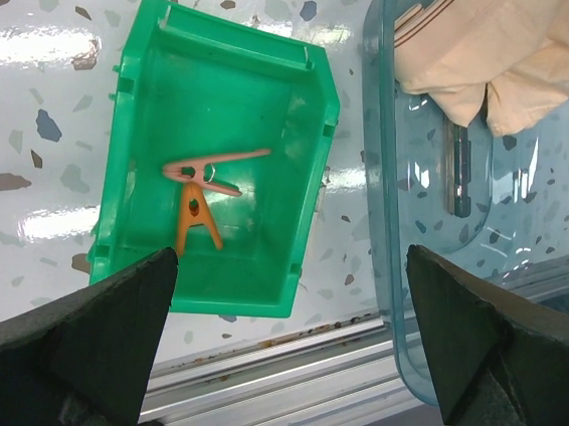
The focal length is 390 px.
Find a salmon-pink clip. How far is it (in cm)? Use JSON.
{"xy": [177, 170], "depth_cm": 27.4}
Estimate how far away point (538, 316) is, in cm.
8.0
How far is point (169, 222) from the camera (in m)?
0.290
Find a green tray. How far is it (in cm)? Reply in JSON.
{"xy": [210, 84], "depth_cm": 28.2}
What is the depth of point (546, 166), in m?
0.409
